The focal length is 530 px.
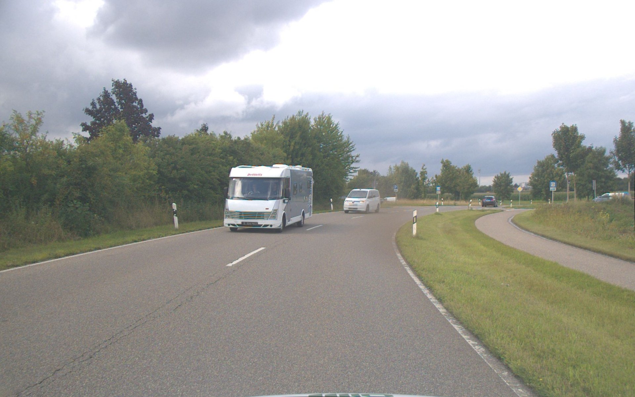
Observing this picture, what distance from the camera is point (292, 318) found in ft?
22.4

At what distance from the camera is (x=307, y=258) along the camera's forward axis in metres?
12.7

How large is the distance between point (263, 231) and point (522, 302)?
1434cm

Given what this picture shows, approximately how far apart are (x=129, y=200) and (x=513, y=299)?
17867 millimetres

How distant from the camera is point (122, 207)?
19.7 meters

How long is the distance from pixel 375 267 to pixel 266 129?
1710 inches

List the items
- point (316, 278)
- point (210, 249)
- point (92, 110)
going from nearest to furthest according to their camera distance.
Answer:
point (316, 278) → point (210, 249) → point (92, 110)

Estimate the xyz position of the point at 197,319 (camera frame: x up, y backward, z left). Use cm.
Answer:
(-143, -644, 151)

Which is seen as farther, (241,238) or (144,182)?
(144,182)

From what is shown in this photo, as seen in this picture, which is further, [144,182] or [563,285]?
[144,182]

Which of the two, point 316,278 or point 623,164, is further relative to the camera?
point 623,164

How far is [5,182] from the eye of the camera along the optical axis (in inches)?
637

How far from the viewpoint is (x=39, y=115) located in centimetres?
1681

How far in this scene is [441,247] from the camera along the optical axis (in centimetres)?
1637

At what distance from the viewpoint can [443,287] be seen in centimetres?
869

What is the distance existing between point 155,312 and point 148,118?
3263 cm

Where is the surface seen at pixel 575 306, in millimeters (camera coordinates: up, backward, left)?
(-1566, -7860, -3725)

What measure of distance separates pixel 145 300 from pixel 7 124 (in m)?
12.4

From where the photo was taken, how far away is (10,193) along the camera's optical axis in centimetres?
1627

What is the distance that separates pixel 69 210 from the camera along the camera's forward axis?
55.2 feet

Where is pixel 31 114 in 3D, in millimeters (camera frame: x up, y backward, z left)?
(2346, -16325, 8903)

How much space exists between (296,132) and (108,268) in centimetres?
4093

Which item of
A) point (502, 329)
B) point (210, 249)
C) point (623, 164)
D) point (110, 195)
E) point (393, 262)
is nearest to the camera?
point (502, 329)
